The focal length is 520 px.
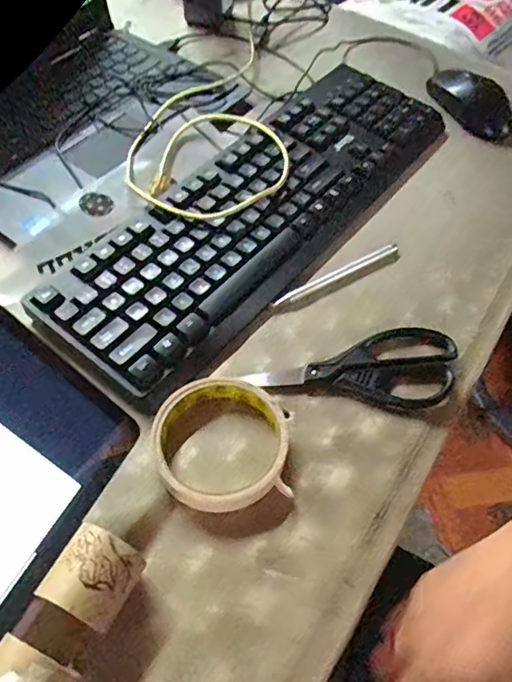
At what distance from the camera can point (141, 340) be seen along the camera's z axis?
36.9cm

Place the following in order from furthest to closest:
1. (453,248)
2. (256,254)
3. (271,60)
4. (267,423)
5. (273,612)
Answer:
1. (271,60)
2. (453,248)
3. (256,254)
4. (267,423)
5. (273,612)

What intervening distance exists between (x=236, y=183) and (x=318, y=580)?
328mm

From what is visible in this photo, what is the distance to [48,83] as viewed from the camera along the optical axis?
0.558m

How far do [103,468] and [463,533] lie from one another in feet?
3.412

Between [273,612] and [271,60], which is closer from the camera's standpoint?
[273,612]

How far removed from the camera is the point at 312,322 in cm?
41.9

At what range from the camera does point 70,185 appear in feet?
1.564

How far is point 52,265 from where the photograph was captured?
0.434 meters

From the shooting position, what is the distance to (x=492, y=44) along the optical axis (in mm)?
856

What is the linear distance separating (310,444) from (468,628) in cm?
13.6

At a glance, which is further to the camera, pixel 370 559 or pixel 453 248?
pixel 453 248

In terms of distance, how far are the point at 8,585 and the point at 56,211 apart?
316 mm

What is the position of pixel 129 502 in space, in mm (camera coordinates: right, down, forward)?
(-80, 101, 326)

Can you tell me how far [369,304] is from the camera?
1.423 feet

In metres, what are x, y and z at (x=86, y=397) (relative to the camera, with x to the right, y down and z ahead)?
(-0.096, 0.032, 0.295)

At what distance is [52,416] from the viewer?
281 millimetres

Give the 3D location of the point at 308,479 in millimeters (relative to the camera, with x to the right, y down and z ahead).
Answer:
(34, 90, 337)

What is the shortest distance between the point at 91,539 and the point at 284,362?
18.3 centimetres

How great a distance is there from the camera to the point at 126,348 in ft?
1.195

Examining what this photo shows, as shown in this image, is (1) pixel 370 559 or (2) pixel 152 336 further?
(2) pixel 152 336

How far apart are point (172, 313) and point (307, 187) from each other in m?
0.184

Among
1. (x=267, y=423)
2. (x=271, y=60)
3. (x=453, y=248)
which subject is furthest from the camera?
(x=271, y=60)
